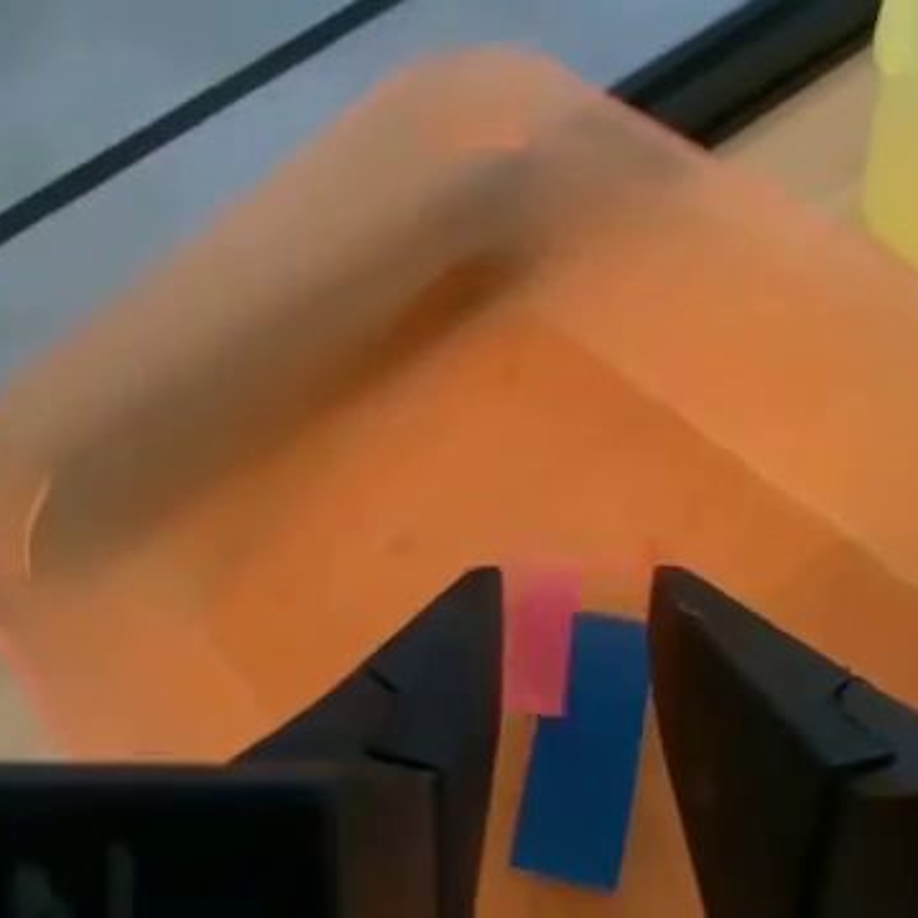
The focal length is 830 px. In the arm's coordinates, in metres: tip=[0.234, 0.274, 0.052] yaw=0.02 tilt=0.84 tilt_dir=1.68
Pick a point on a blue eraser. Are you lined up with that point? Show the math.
Blue eraser: at (582, 750)
Where the gripper would land if it went straight down: (592, 706)
Gap right in the image: about -0.002 m
Gap up in the image: about -0.008 m
Image right, in the arm's axes = (cos(yaw), sin(yaw)) = (cos(0.02), sin(0.02)) = (1.000, 0.020)
Image up, in the arm's axes = (-sin(yaw), cos(yaw)) = (-0.020, 1.000)
Move = gap right * image right + gap up * image up = -0.002 * (1.000, 0.020) + (-0.008) * (-0.020, 1.000) = (-0.002, -0.008) m
New position = tip + move = (0.234, 0.274) + (-0.002, -0.008) = (0.232, 0.266) m
Distance to move = sqrt((-0.002)^2 + (-0.008)^2) = 0.008 m
Lined up (within 0.02 m)? 0.008 < 0.02, so yes
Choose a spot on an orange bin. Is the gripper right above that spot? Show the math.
Orange bin: at (452, 332)
Where the gripper would land if it went straight down: (592, 706)
Gap right in the image: about -0.030 m
Gap up in the image: about 0.092 m
Image right, in the arm's axes = (cos(yaw), sin(yaw)) = (cos(0.02), sin(0.02)) = (1.000, 0.020)
Image up, in the arm's axes = (-sin(yaw), cos(yaw)) = (-0.020, 1.000)
Move = gap right * image right + gap up * image up = -0.030 * (1.000, 0.020) + 0.092 * (-0.020, 1.000) = (-0.032, 0.091) m
New position = tip + move = (0.234, 0.274) + (-0.032, 0.091) = (0.202, 0.365) m
Distance to move = sqrt((-0.032)^2 + 0.091^2) = 0.096 m
Lined up (within 0.02 m)? 0.096 >= 0.02, so no
